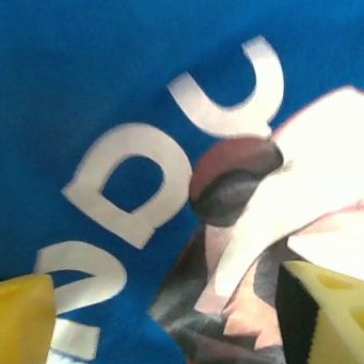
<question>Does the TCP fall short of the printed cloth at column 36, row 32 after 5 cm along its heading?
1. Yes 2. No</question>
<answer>2</answer>
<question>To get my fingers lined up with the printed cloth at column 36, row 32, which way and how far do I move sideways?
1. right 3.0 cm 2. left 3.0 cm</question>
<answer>2</answer>
